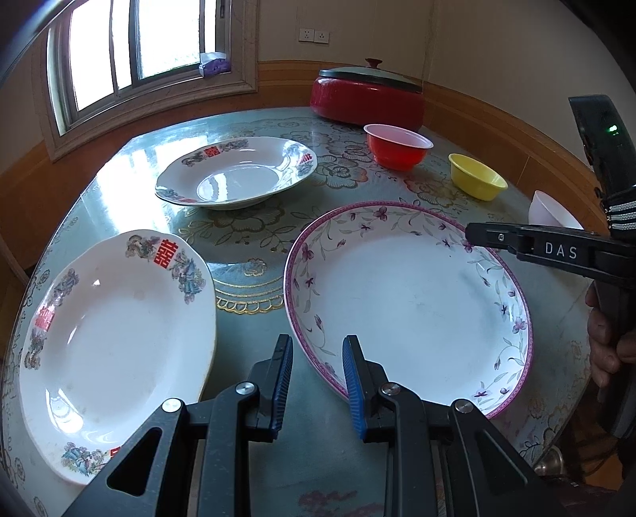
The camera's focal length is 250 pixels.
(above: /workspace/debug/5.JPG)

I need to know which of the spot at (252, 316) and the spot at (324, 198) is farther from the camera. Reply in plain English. For the spot at (252, 316) versus the spot at (324, 198), the deeper object is the spot at (324, 198).
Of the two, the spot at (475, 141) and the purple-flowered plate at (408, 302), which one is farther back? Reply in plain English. Out of the spot at (475, 141) and the purple-flowered plate at (408, 302), the one further from the camera is the spot at (475, 141).
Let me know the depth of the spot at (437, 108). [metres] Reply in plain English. The spot at (437, 108) is at a depth of 1.231 m.
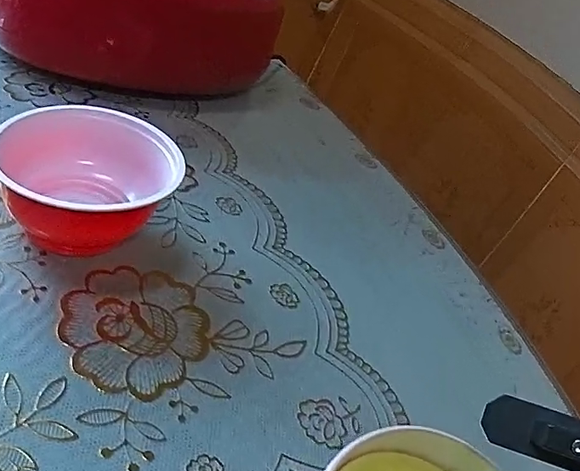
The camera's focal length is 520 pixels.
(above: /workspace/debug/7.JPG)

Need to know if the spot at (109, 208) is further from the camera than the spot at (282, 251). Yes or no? no
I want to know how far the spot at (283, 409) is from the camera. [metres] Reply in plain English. The spot at (283, 409) sits 0.277 m from the camera.
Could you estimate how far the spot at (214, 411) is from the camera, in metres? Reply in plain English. The distance from the camera to the spot at (214, 411) is 0.257 m.
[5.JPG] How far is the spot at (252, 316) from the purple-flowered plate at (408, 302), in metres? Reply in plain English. The segment joining the spot at (252, 316) and the purple-flowered plate at (408, 302) has a length of 0.121 m.
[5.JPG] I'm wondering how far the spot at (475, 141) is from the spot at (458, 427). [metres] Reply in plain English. The direct distance between the spot at (458, 427) and the spot at (475, 141) works out to 1.610 m.
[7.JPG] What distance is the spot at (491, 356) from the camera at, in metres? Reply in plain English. Looking through the camera, the spot at (491, 356) is about 0.411 m away.
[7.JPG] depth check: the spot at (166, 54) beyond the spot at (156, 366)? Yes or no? yes
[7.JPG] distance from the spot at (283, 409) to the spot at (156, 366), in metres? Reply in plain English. The straight-line distance between the spot at (283, 409) and the spot at (156, 366) is 0.074 m.
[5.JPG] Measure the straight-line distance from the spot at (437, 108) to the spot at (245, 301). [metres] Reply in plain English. In the real scene, the spot at (437, 108) and the spot at (245, 301) are separated by 1.808 m, point to point.
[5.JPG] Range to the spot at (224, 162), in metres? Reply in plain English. From the look of it, the spot at (224, 162) is 0.309 m from the camera.
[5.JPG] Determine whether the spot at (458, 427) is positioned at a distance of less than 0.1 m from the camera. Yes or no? yes
